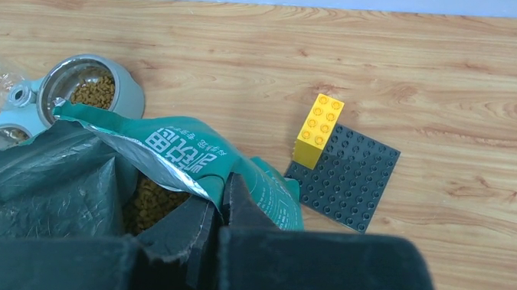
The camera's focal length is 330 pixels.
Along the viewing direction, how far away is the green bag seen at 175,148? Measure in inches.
5.2 inches

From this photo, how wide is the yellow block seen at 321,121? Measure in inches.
1.3 inches

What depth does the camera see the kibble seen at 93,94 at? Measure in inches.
20.6 inches

